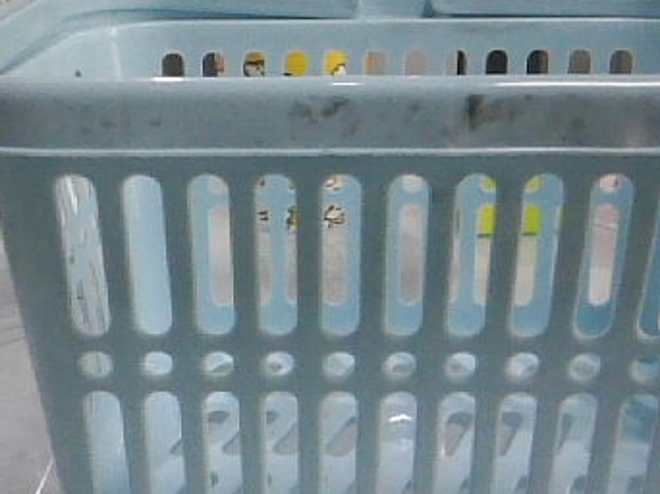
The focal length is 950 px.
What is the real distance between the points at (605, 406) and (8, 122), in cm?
19.7
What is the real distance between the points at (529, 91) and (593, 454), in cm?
13.2
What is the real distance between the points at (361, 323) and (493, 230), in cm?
4.9
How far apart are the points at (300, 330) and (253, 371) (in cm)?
2.1
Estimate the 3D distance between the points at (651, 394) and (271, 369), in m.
0.121
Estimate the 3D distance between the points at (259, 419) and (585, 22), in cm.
25.8
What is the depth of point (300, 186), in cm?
27.0
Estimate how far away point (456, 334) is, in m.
0.291
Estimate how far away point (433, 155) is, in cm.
26.4
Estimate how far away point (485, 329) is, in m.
0.288
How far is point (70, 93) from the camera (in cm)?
23.9
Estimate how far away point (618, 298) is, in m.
0.284
